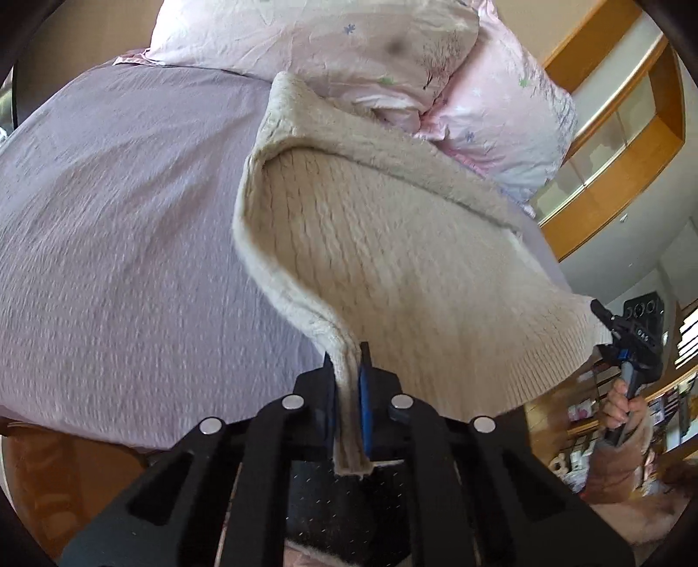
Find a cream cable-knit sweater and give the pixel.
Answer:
(392, 261)

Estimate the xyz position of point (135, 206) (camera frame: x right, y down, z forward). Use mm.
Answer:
(-139, -52, 130)

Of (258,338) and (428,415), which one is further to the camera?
(258,338)

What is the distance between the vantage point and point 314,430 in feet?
0.229

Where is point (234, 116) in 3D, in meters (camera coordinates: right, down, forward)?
(-0.121, -0.181, 0.228)

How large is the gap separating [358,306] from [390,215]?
4.49 inches

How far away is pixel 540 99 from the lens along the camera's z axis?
378mm

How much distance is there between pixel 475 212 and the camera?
36.7 cm

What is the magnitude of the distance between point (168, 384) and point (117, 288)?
0.197 ft

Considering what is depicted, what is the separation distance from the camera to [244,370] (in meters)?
0.124

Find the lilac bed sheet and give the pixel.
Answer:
(109, 217)

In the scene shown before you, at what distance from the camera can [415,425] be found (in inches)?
2.59

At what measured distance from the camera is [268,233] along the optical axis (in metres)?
0.167

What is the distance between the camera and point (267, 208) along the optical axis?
17.7cm

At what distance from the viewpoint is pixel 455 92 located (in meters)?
0.420

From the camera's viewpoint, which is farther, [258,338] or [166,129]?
[166,129]

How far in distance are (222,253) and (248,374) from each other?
75 mm

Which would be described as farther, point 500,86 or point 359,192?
point 500,86
